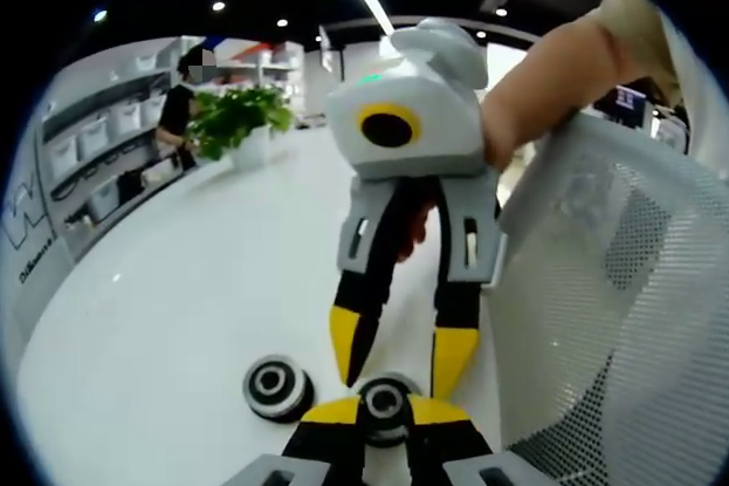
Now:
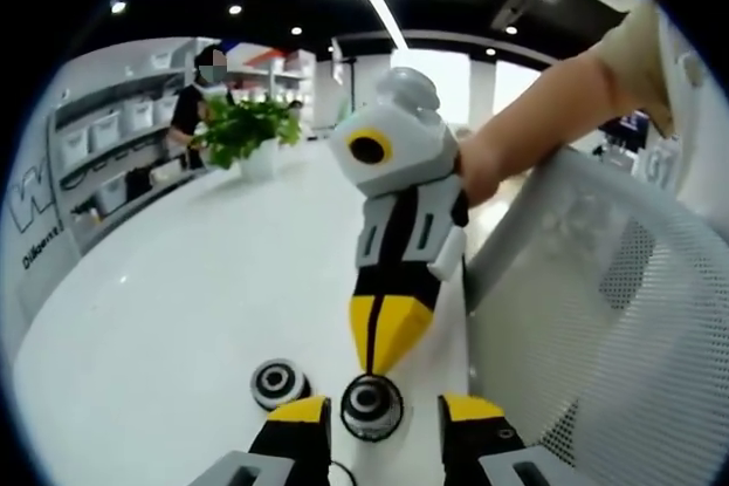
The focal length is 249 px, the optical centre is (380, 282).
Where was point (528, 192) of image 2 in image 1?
[541, 161]
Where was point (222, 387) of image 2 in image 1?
[215, 391]
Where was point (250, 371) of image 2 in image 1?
[243, 372]
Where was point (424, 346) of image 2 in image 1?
hidden
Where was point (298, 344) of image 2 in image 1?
[297, 338]
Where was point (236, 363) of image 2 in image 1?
[229, 363]
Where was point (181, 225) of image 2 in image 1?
[172, 220]
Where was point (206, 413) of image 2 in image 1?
[199, 423]
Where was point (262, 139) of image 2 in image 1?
[252, 127]
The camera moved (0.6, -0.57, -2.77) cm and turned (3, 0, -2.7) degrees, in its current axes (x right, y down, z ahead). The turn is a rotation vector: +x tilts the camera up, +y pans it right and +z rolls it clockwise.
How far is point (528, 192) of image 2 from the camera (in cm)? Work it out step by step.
In image 1: (541, 161)
Lens distortion: too large to triangulate
Depth by eye ≈ 22.3 cm
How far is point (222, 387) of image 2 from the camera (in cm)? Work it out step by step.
In image 1: (215, 391)
Lens distortion: too large to triangulate
Depth by eye ≈ 16.6 cm
